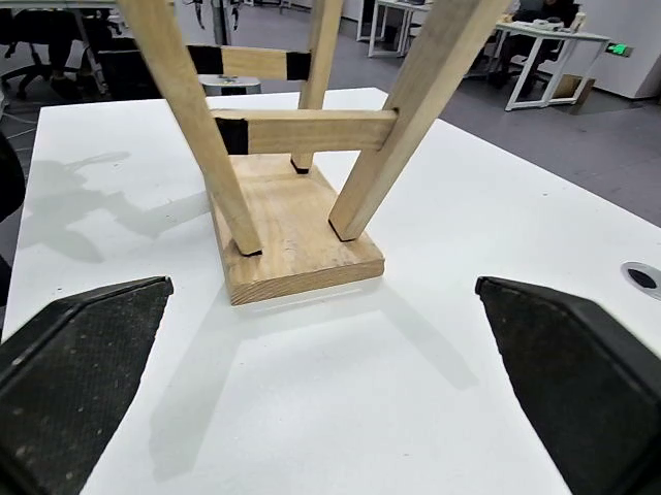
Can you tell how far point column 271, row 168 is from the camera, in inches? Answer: I'd say 15.4in.
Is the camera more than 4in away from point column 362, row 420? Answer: Yep
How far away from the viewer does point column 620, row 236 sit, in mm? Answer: Point column 620, row 236 sits about 373mm away.
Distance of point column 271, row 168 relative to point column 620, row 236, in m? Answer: Just about 0.428m.
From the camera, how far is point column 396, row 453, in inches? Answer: Close to 7.3in.
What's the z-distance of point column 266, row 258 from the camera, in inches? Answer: Around 10.3in.
